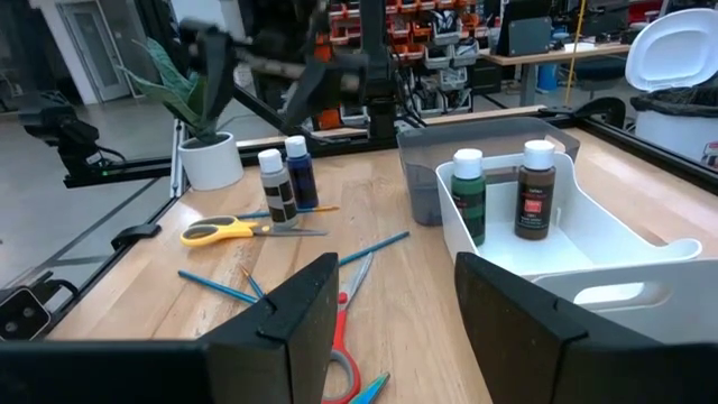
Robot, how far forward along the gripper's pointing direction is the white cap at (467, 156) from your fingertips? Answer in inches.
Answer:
around 9.7 inches
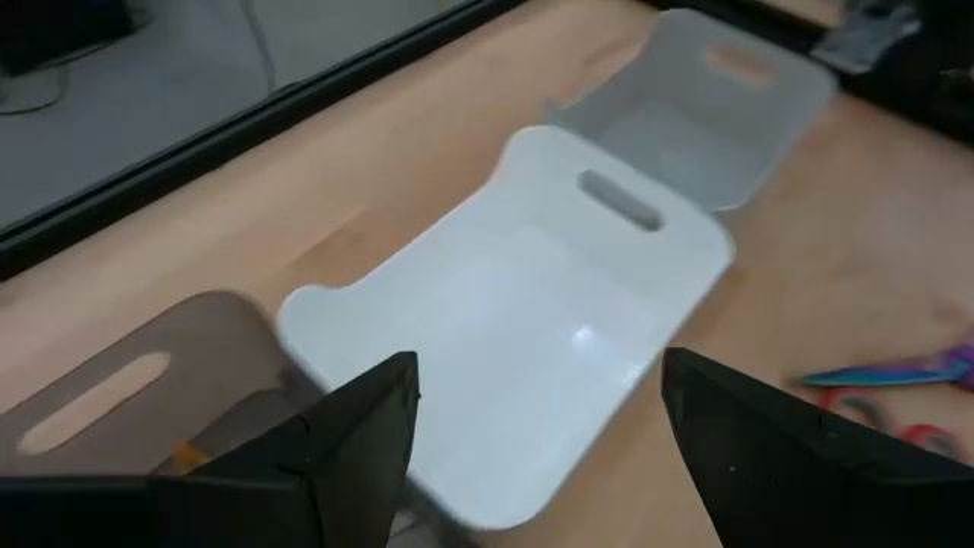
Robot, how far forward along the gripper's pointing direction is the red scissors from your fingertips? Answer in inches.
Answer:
around 5.3 inches
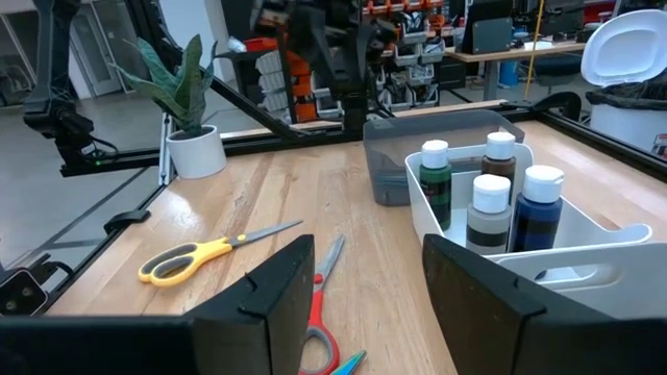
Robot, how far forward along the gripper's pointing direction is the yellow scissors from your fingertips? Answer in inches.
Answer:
around 8.8 inches
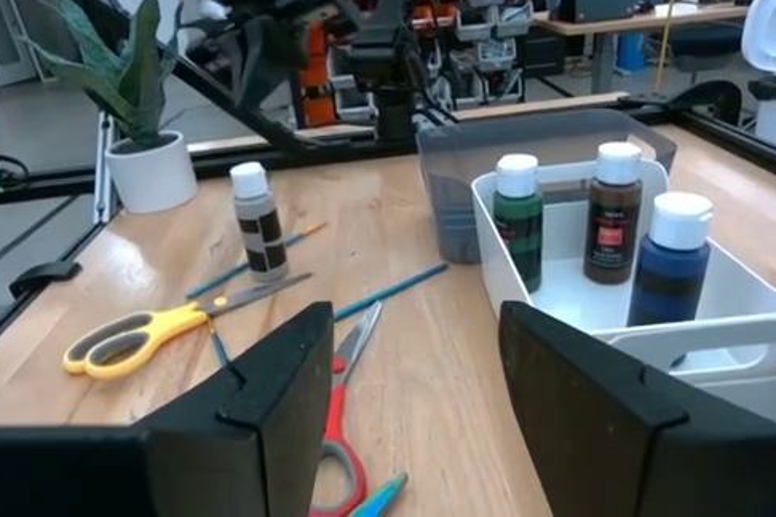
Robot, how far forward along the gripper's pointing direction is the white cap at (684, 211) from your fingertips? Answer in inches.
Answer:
around 6.2 inches
